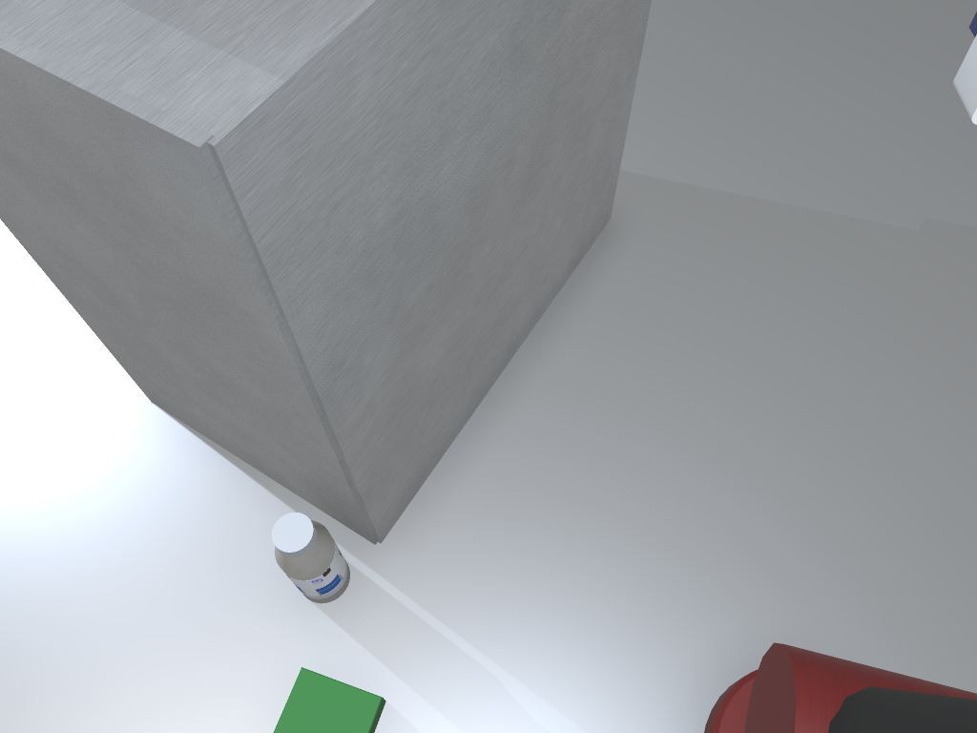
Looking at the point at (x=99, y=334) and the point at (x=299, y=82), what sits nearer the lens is the point at (x=299, y=82).
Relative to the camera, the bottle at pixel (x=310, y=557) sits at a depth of 0.569 m.
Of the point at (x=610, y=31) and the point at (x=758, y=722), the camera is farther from the point at (x=610, y=31).
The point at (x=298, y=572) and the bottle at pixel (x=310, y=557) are 0.017 m apart.
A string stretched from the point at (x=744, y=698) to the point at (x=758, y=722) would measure 0.076 m.
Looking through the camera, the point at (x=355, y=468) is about 0.540 m away.
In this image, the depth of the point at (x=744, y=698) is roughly 0.576 m.
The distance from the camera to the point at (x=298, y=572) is 0.574 m.
